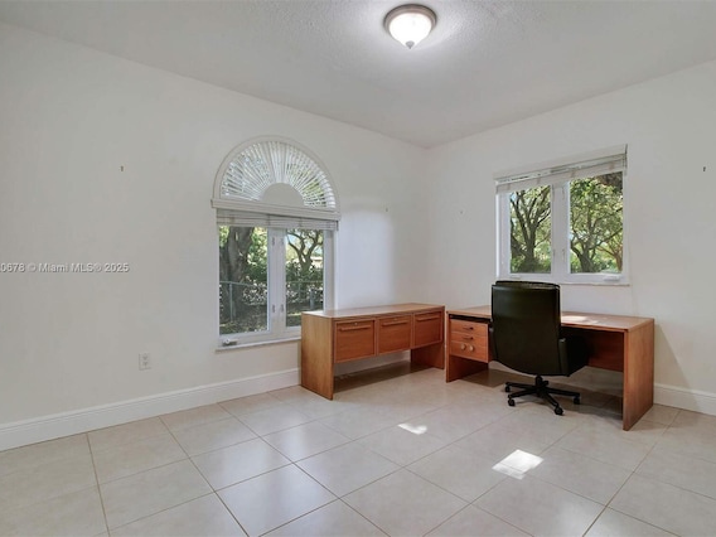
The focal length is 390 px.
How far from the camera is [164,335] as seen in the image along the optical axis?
3055 millimetres

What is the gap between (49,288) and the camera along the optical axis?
263cm

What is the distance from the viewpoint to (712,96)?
2.80 metres

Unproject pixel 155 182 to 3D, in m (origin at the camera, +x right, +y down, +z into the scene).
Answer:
(-1.55, -0.66, 3.02)

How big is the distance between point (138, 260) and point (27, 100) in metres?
1.20

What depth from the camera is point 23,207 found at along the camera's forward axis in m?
2.55

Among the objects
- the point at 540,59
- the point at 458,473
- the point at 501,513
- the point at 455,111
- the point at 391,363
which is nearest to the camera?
the point at 501,513

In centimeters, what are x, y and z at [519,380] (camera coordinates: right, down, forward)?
(163, 112, 383)

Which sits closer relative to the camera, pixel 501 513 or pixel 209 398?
pixel 501 513

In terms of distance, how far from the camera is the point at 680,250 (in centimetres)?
295

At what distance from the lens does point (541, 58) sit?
276 centimetres

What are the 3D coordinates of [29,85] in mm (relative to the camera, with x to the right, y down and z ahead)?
(-2116, -1185, 2565)

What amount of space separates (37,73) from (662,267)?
15.5 ft

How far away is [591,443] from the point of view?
7.93 ft

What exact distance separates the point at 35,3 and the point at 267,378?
3013 millimetres

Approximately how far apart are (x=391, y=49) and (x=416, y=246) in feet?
8.34

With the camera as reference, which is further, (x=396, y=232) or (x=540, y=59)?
(x=396, y=232)

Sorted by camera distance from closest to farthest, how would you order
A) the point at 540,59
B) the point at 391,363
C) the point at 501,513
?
the point at 501,513
the point at 540,59
the point at 391,363

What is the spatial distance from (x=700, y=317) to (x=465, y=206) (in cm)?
237

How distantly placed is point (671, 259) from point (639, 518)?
7.11 feet

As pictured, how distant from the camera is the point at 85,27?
2.52 m

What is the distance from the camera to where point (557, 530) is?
63.6 inches

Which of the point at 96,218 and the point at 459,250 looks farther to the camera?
the point at 459,250
